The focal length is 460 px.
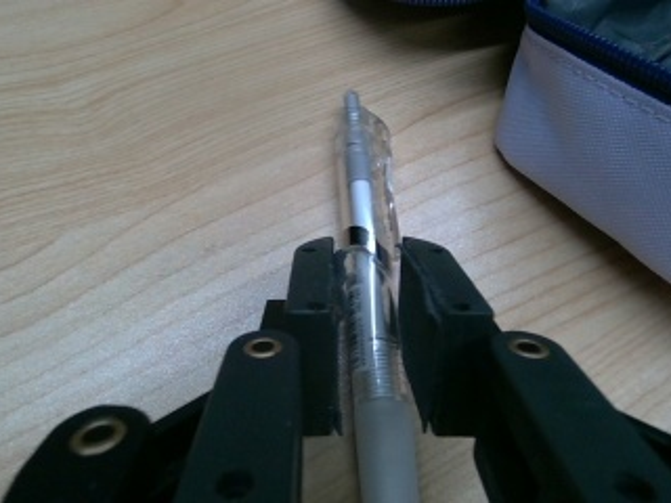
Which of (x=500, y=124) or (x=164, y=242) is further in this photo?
(x=500, y=124)

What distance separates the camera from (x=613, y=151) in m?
0.107

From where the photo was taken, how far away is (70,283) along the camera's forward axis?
0.371 ft

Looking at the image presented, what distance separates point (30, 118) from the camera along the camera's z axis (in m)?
0.141

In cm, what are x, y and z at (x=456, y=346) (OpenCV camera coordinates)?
(1.9, 1.5, 7.4)

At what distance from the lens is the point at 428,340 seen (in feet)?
0.252

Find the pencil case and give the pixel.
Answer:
(634,179)

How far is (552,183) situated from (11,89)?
0.172 m

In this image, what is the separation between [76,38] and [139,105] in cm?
4.5

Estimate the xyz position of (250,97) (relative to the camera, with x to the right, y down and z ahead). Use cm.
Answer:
(-2.8, -5.2, 15.1)

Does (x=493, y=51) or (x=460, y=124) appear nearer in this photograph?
(x=460, y=124)

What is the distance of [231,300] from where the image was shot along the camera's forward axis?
11.3cm

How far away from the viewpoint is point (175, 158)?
0.136m

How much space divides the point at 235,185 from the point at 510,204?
0.080 metres

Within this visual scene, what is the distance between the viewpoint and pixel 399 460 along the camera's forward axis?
0.079 metres

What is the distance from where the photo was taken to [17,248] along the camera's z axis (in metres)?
0.117

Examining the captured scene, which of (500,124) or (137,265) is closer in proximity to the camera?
(137,265)

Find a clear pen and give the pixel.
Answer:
[365,210]

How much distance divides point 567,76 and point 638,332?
0.067m
